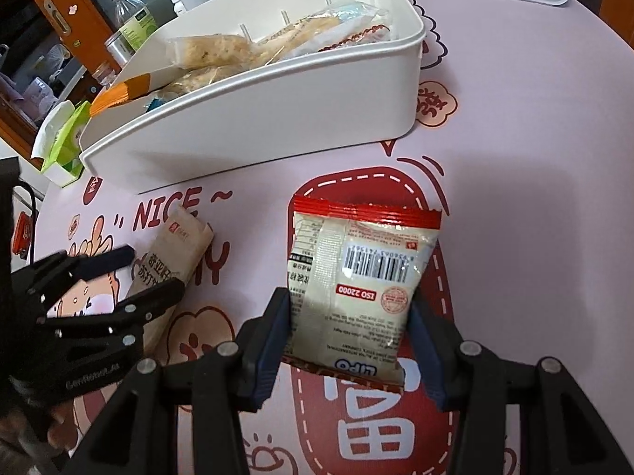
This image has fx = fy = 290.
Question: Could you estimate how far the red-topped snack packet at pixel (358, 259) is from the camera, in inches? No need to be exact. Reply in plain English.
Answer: 5 in from the camera.

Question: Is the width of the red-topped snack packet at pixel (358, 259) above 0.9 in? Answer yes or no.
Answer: Yes

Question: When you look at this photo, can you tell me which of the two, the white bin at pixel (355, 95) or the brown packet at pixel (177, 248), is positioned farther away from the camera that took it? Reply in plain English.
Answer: Probably the brown packet.

